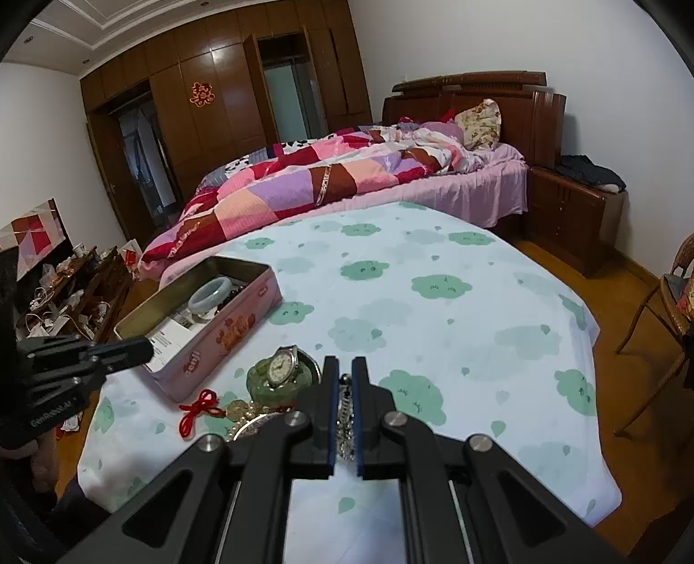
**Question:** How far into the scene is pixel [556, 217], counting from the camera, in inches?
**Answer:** Somewhere near 44.7 in.

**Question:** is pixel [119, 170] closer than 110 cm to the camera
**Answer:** no

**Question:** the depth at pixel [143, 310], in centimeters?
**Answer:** Somewhere near 30.5 cm.

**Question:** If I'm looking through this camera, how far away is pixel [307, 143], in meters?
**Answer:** I'd estimate 2.128 m.

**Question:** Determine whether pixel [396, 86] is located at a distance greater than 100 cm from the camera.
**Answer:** yes

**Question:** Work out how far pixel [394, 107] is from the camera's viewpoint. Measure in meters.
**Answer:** Depth: 2.386 m.

